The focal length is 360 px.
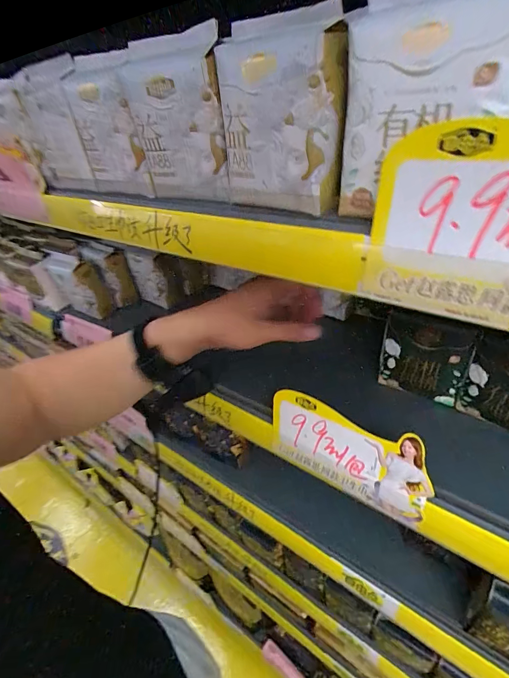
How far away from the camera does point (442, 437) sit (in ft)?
1.414

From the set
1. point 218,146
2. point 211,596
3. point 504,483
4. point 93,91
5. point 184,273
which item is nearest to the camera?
point 218,146

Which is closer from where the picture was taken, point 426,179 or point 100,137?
point 426,179

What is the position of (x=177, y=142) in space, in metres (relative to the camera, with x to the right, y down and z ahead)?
(-0.063, -0.161, 0.296)

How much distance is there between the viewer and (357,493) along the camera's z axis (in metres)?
0.385

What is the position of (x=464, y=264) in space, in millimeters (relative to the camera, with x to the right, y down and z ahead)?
(119, -42, 205)

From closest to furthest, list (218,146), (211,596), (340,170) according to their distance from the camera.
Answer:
1. (340,170)
2. (218,146)
3. (211,596)

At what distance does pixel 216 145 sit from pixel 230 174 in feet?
0.075

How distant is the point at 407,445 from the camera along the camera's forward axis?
0.334 meters

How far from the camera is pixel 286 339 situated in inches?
14.34

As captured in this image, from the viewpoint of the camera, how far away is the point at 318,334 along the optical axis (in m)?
0.362

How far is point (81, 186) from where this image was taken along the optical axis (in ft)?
1.338

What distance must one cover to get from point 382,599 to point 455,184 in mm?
538

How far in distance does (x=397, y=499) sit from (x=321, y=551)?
0.822 ft

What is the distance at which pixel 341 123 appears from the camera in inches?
9.06

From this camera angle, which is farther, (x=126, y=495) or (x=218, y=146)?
(x=126, y=495)

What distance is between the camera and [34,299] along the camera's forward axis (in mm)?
690

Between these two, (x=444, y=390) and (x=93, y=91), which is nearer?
(x=93, y=91)

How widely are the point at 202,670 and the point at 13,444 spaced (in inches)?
17.10

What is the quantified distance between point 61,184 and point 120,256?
220 millimetres

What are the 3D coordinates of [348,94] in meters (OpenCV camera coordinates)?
(0.057, -0.147, 0.217)

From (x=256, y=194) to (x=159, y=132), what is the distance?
0.345ft

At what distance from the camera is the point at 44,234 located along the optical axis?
71.1cm
